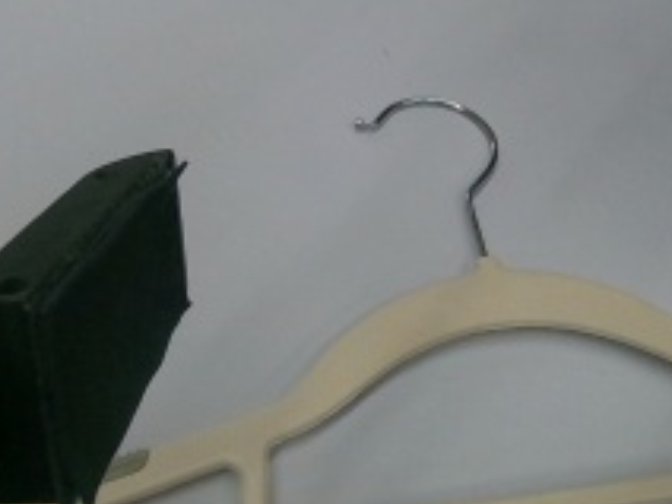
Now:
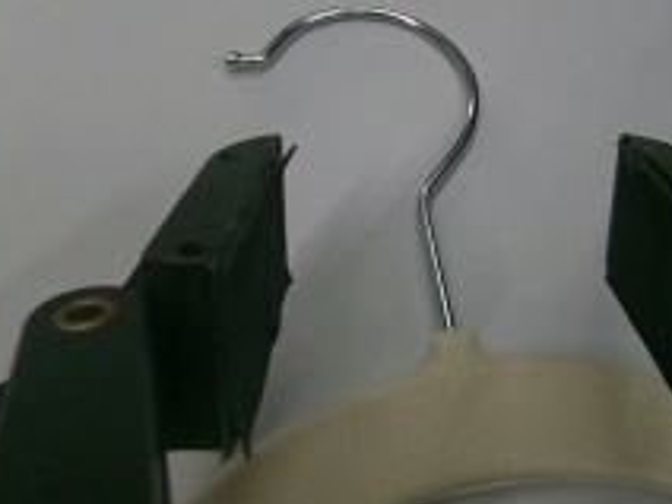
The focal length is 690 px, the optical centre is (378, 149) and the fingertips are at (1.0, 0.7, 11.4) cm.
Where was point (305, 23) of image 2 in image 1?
[402, 104]
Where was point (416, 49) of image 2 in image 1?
[461, 120]
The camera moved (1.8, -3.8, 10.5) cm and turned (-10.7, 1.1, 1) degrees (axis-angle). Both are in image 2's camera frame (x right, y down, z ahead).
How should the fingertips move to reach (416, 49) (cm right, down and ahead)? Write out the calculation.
Same point in image 1: (461, 120)
Lens distortion: small
Without the rotation = (461, 120) rotated by (10.7, -1.1, -1) degrees = (448, -13)
Disparity in y = -13 − 49 = -62 px
Pixels from centre = -13 − 149 = -162 px
Depth = (focal length × move down − pixels from centre × move ahead) ÷ disparity = (690 × (-3.8) − (-162) × 10.5) ÷ (-62) = (-2622 − (-1701)) ÷ (-62) = -921 ÷ (-62) = 14.9 cm
Right of the camera = (x − centre x) × depth ÷ focal length = (416 − 378) × 14.9 ÷ 690 = 0.8 cm
Down from the camera = (y − centre y) × depth ÷ focal length = (49 − 149) × 14.9 ÷ 690 = -2.2 cm
Offset = (right, down, depth) − fingertips = (0.8, -2.2, 14.9) − (1.0, 0.7, 11.4) = (-0.2, -2.9, 3.5) cm
Between the fingers? no
